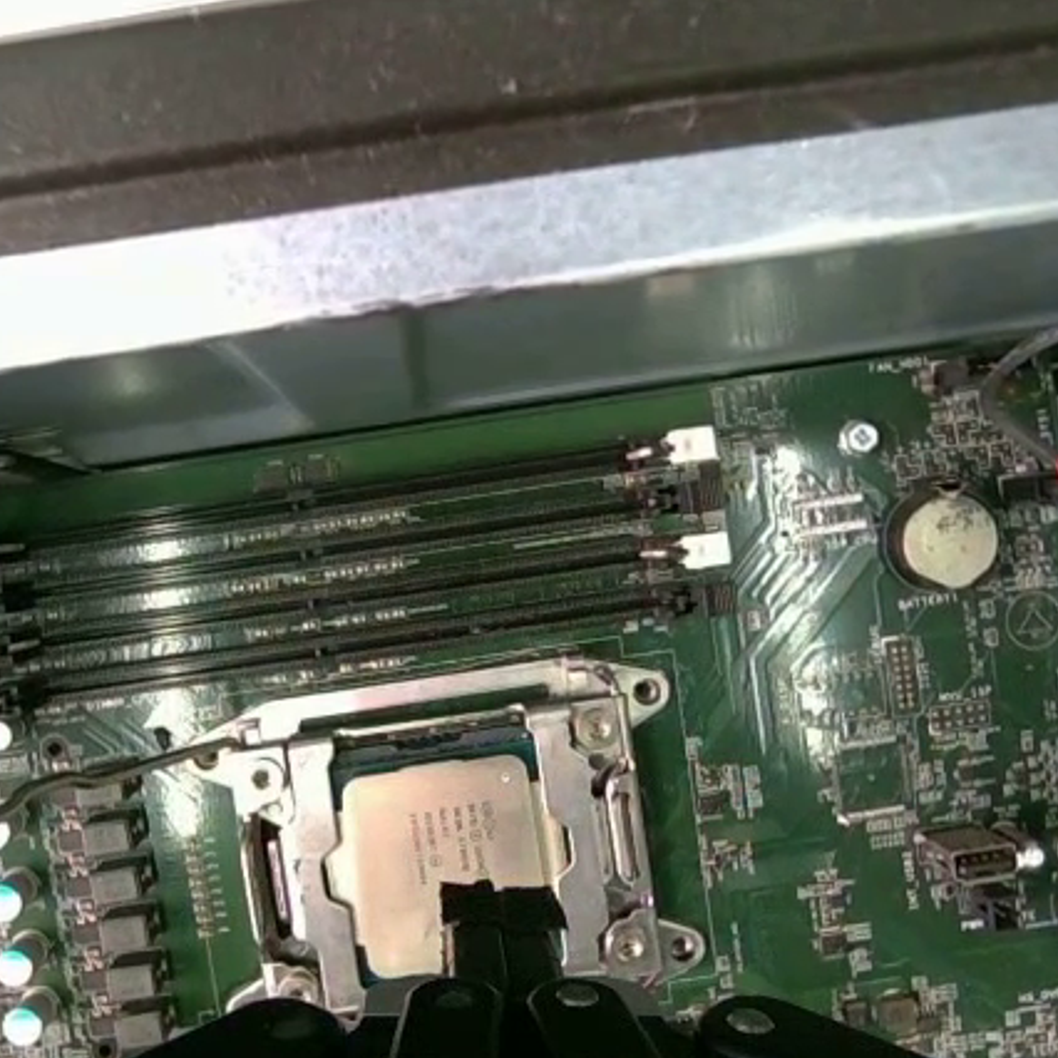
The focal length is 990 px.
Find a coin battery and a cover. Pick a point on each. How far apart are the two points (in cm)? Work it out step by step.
Coin battery: at (937, 537), depth ≈ 20.2 cm
Cover: at (607, 795), depth ≈ 20.3 cm
Difference in the image plane ≈ 8.7 cm
Depth difference = 20.3 - 20.2 = 0.1 cm
Distance = √(difference in the image plane² + depth difference²) = √(8.7² + 0.1²) = 8.7 cm
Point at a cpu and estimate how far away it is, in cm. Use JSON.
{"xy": [435, 845], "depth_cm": 20.0}
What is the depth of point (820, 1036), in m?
0.104
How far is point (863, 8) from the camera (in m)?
0.057
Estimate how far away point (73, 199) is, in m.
0.058
